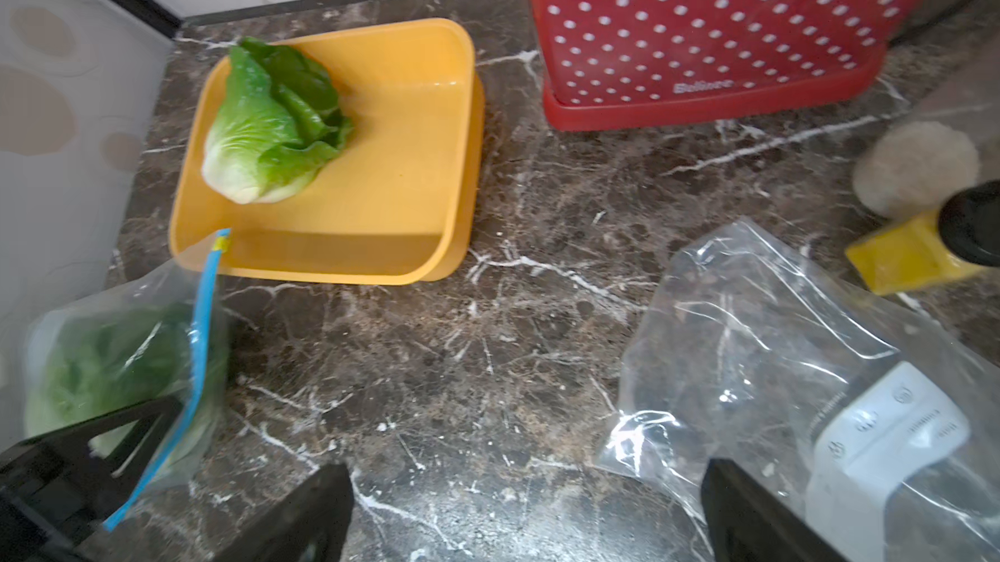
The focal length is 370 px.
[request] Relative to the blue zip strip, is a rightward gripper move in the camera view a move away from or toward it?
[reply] away from
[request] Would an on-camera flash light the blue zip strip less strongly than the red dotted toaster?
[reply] yes
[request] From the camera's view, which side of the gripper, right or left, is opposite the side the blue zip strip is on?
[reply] right
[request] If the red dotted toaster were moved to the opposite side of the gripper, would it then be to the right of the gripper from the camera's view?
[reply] no
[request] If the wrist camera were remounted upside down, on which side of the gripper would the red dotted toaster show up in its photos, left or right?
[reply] left
